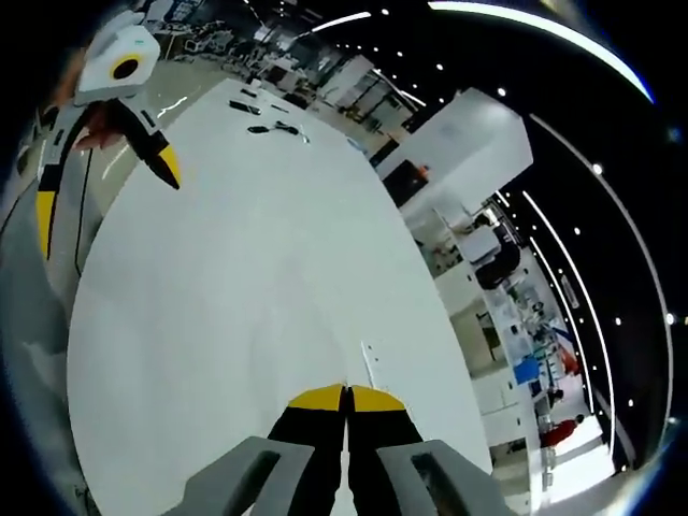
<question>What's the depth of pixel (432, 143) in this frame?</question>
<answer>2.640 m from the camera.</answer>
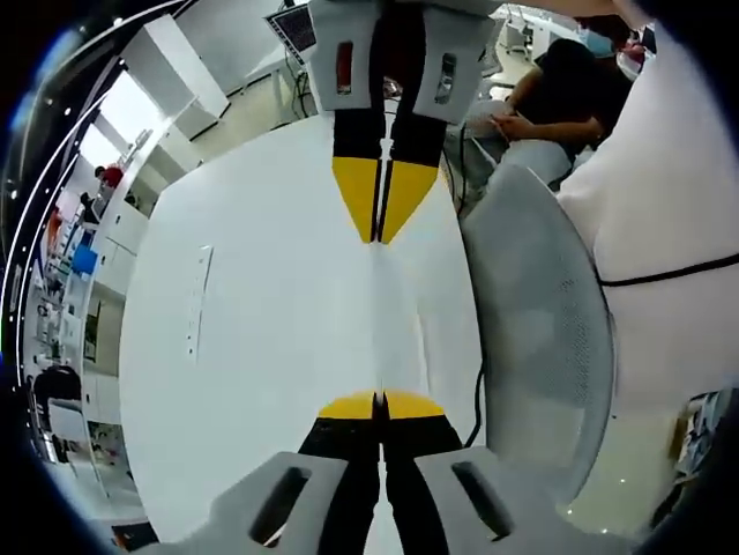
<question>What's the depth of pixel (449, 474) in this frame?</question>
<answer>0.049 m from the camera.</answer>
